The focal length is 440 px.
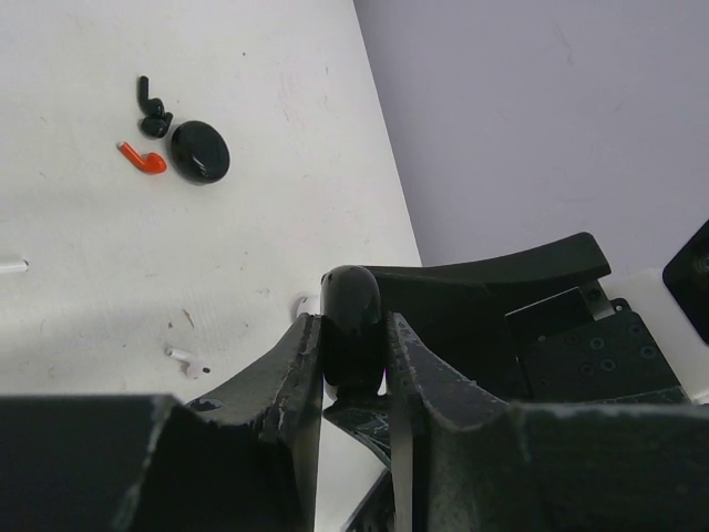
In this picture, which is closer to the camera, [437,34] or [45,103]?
[45,103]

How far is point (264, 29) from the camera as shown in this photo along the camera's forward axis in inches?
18.62

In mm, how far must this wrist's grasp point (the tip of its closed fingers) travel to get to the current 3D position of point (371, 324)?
13

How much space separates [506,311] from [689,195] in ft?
1.866

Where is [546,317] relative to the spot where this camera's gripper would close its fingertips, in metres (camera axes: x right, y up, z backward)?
(0.089, -0.004, -0.051)

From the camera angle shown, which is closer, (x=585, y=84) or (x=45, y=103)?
(x=45, y=103)

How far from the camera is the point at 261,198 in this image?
1.342 ft

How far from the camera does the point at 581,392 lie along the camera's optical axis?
174mm

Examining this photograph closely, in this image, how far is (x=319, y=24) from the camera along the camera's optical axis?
59.7 cm

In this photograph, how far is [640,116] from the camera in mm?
607

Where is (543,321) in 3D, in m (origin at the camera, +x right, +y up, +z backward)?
(0.087, -0.024, -0.200)

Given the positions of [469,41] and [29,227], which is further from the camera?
[469,41]

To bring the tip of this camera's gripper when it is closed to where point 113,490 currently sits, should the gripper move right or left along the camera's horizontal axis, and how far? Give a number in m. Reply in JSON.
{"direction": "left", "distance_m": 0.017}

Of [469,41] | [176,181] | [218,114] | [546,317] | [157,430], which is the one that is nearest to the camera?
[157,430]

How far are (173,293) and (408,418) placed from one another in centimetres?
26.4

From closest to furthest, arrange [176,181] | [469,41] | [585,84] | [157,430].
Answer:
[157,430] → [176,181] → [585,84] → [469,41]

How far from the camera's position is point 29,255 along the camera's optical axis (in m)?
0.230

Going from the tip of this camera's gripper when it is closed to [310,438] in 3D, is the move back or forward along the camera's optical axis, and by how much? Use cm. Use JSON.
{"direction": "back", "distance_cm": 4.3}

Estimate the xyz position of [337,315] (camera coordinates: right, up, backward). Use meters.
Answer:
(-0.006, -0.014, -0.138)

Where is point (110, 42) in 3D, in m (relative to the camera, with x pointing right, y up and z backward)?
(-0.171, 0.159, -0.301)

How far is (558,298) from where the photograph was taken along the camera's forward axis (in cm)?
20.2

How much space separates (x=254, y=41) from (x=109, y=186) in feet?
0.853

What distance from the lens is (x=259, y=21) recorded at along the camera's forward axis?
468 millimetres

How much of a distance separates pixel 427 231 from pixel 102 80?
567mm

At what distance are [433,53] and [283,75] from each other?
348 mm

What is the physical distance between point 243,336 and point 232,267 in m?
0.057

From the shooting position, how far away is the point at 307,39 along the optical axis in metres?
0.555
